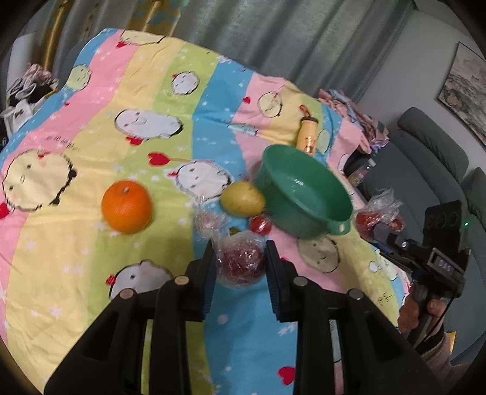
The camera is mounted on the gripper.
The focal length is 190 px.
Suppose a sound pulse were emitted from the camera. Which would it hit sooner, the pear or the dark red fruit located at (241, 263)?
The dark red fruit.
From the camera's viewpoint, would 'go right of the pear' be a good hint for finding the orange located at (127, 206)?
No.
Which wording, closer to or farther from, turns 'the pear is ___ the lens than the dark red fruit located at (241, 263)' into a correct statement?
Farther from.
From the camera's view, which way should the dark red fruit located at (241, 263) not be slid if it is meant to get closer to the orange located at (127, 206) sideways: right or left?
Right.
